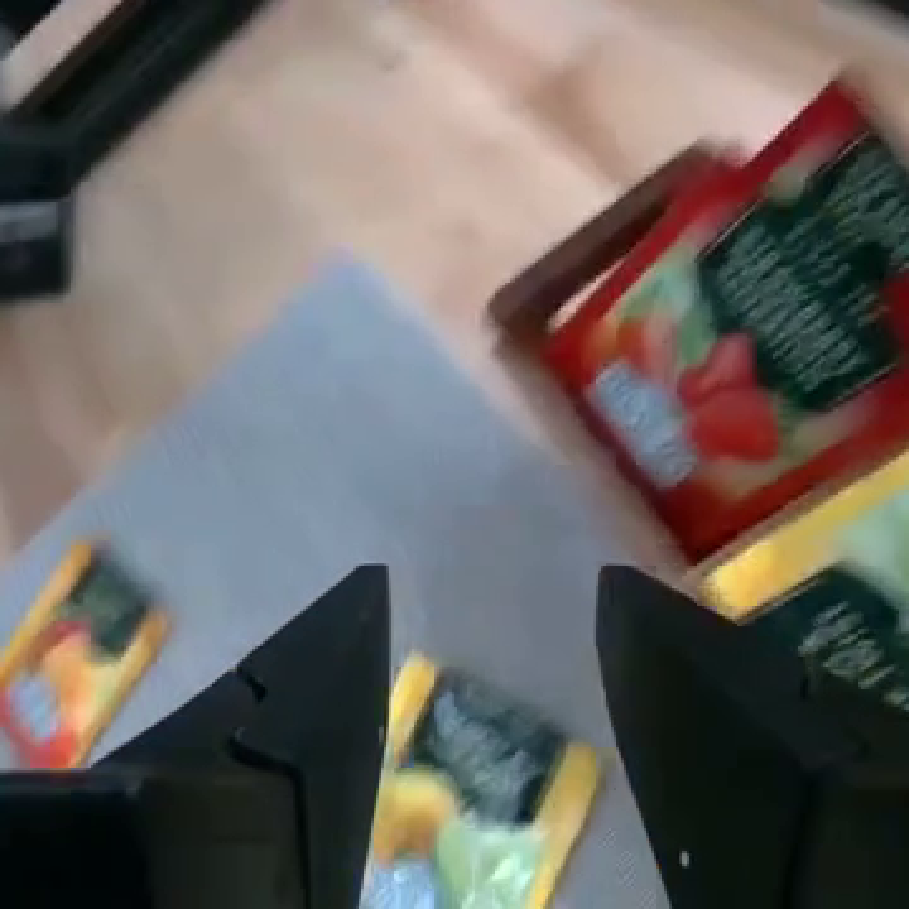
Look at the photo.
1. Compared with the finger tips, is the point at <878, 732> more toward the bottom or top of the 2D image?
Bottom.
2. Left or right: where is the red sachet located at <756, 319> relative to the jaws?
Right.
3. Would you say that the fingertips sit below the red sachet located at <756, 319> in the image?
Yes.
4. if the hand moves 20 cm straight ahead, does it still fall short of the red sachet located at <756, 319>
No.
